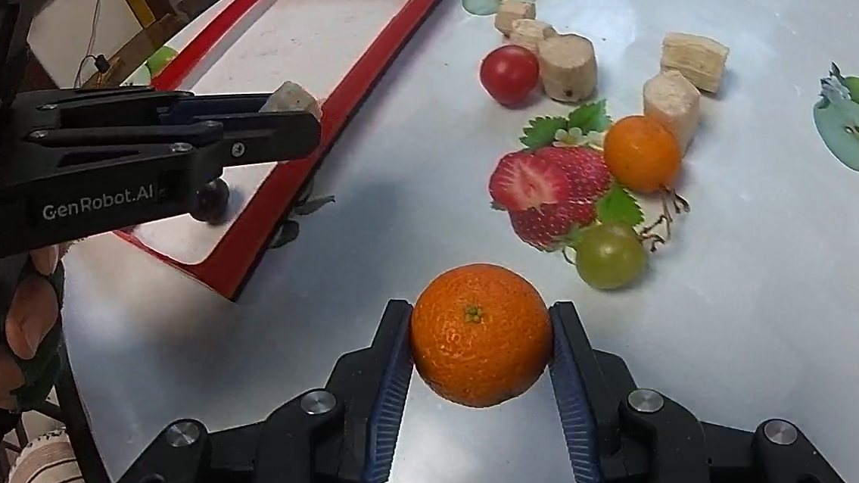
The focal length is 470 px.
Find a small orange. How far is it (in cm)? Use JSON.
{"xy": [480, 323], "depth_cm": 10.4}
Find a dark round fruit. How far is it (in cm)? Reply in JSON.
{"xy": [215, 210], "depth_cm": 23.6}
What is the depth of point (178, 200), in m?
0.110
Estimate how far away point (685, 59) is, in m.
0.229
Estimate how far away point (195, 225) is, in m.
0.246
